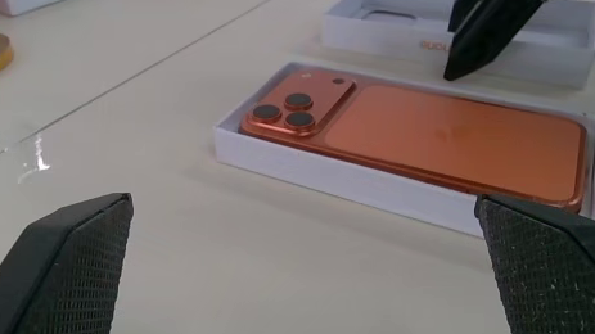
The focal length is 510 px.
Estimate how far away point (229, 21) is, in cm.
44.5
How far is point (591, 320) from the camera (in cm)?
6.8
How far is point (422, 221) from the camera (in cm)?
22.4
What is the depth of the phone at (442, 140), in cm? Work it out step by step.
Actual span ≈ 15.7 cm
Edges: (258, 103), (585, 169)
Span in the image = sqrt((585 - 258)^2 + (169 - 103)^2) = 334 px
Distance from the camera = focal length * actual span / span in the image = 510 * 15.7 / 334 = 24.0 cm
